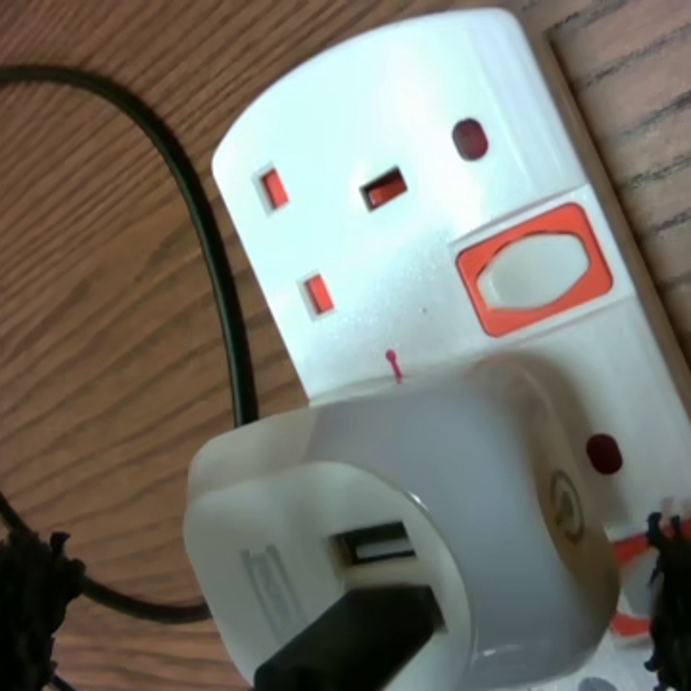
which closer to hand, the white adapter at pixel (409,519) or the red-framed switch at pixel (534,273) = white adapter
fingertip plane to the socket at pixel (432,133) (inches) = 1.4
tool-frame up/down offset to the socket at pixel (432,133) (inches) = up: 2.4
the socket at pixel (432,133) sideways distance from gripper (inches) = right: 0.4
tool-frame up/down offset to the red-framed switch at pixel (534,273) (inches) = up: 1.6
